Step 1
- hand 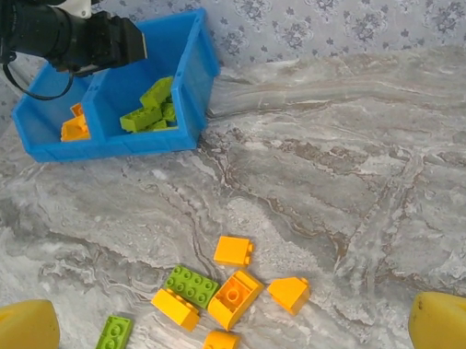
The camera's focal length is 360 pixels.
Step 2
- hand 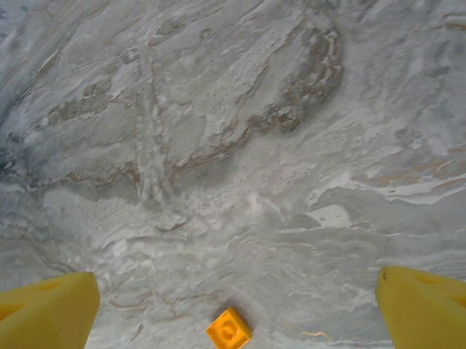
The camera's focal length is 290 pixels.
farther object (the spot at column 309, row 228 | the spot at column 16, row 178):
The spot at column 16, row 178
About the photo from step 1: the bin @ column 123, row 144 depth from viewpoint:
555 mm
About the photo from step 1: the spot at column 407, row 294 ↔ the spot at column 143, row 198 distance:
370 mm
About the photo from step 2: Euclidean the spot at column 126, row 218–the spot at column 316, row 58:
262 mm
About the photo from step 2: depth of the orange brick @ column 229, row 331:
256 mm
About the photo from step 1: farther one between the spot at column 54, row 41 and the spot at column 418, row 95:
The spot at column 418, row 95
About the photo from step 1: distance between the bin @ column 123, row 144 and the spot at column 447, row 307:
528 mm
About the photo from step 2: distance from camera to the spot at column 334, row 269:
237 mm
